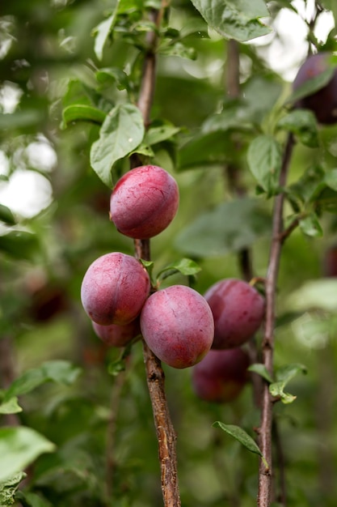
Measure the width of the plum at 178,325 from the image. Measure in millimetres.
44 millimetres.
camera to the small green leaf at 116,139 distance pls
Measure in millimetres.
534 millimetres.
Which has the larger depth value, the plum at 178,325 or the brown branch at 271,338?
The brown branch.
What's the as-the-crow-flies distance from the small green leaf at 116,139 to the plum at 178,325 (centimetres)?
12.3 centimetres.
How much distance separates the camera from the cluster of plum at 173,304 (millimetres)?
489 millimetres.
